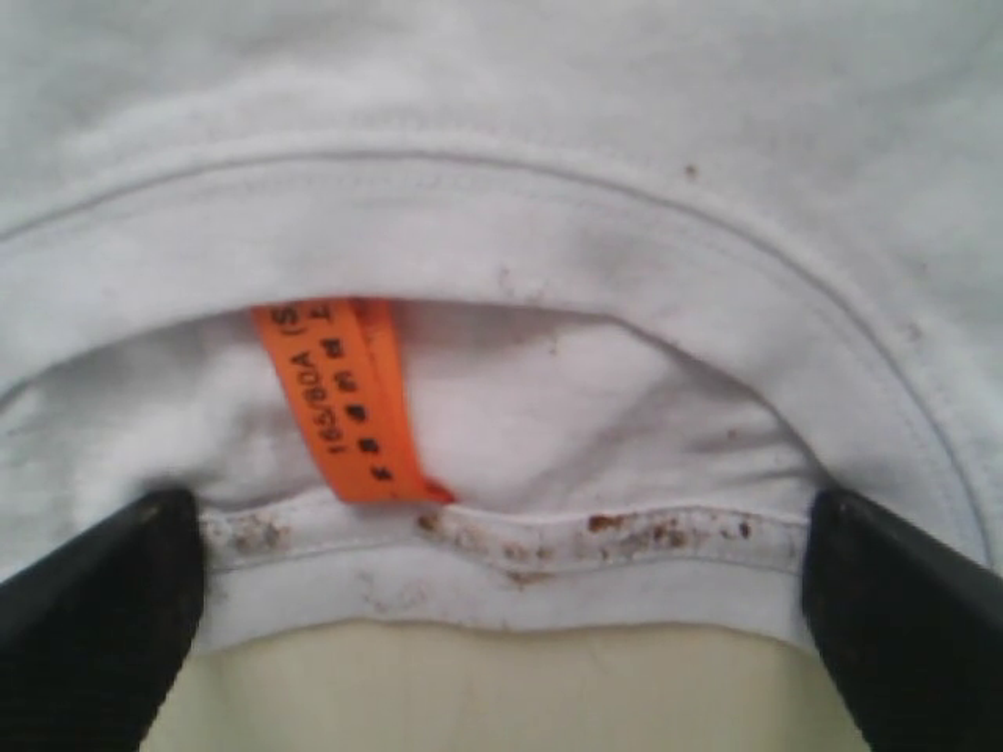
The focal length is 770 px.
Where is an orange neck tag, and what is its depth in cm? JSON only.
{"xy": [353, 401], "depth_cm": 10.6}
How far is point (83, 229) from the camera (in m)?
0.100
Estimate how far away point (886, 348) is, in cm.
10.6
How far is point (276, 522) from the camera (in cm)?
11.8
